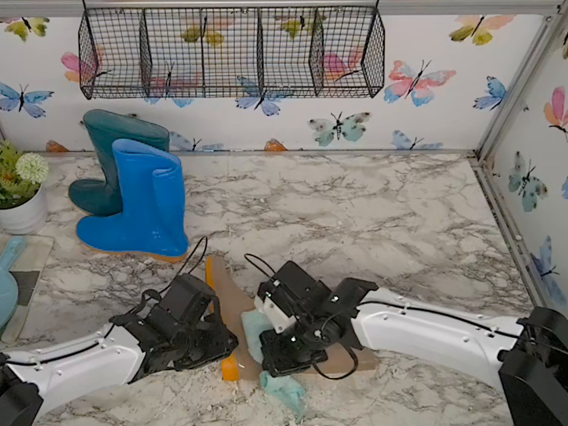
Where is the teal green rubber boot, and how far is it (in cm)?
(95, 197), 108.9 cm
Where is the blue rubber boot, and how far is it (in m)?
(151, 183), 0.850 m
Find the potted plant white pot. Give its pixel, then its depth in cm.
(13, 196), 102.8 cm
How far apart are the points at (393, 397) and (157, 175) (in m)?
0.56
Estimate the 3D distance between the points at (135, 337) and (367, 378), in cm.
46.5
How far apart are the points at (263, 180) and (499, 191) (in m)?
0.58
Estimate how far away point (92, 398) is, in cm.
86.7
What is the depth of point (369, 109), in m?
1.18
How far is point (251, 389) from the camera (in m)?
0.88
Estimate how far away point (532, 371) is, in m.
0.45
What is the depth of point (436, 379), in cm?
88.8
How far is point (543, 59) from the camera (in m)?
1.02
